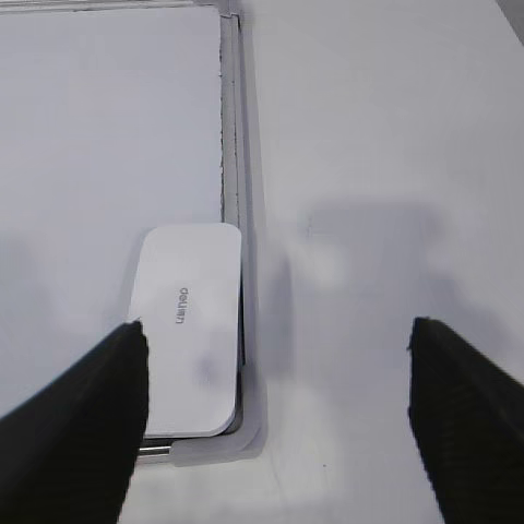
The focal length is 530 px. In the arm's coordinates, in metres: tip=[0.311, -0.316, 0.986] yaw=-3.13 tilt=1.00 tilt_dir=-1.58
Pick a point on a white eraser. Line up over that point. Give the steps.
White eraser: pixel (190, 329)
Going straight down, the gripper lands at: (257, 488)
Gap right in the picture ≈ -0.037 m
Gap up in the picture ≈ 0.071 m
Picture right, in the arm's axes = (cos(yaw), sin(yaw)) = (cos(-3.13), sin(-3.13)) = (-1.000, -0.012)
Picture up, in the arm's axes = (-sin(yaw), cos(yaw)) = (0.012, -1.000)
Move = gap right × picture right + gap up × picture up = -0.037 × (-1.000, -0.012) + 0.071 × (0.012, -1.000) = (0.038, -0.071) m
New position = tip + move = (0.311, -0.316) + (0.038, -0.071) = (0.349, -0.387) m
Distance to move = √(0.038² + (-0.071)²) = 0.081 m
Lined up already (within 0.02 m)? 0.081 ≥ 0.02, so no
